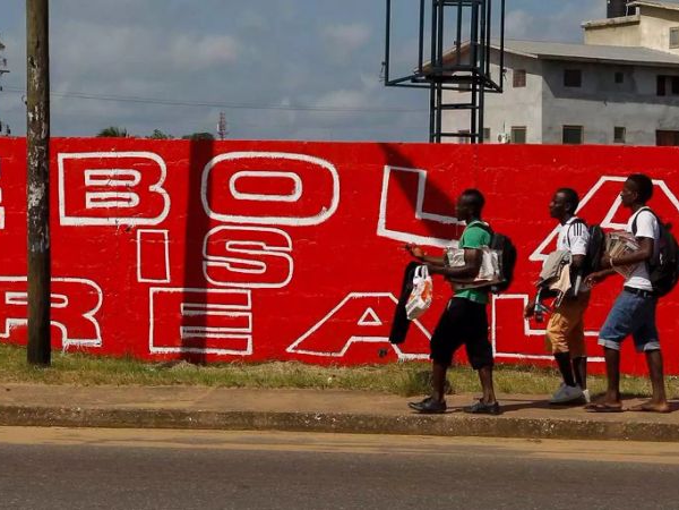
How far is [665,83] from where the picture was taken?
59506 mm

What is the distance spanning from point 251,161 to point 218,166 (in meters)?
0.29

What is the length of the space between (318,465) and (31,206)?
13.2ft

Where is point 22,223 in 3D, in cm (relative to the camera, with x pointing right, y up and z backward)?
(-275, 27, -1171)

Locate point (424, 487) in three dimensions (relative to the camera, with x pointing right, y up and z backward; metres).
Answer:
(0.46, -1.26, -7.29)

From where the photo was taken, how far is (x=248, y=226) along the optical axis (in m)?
11.5

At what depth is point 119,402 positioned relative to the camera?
9.64 meters

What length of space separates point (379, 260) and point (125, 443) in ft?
11.3

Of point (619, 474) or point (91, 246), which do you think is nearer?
point (619, 474)

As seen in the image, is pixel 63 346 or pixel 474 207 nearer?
pixel 474 207

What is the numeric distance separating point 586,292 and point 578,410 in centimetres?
86

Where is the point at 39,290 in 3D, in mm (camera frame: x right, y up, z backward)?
(-2399, -285, -10796)

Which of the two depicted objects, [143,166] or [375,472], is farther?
[143,166]

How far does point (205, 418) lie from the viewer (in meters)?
9.29

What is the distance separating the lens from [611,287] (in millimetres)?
11213

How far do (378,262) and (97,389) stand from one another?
8.67 ft

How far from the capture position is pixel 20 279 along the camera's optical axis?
463 inches

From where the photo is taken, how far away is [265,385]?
411 inches

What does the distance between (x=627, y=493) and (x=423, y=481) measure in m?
1.12

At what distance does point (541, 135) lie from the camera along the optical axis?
5718 cm

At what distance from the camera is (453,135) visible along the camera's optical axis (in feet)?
74.0
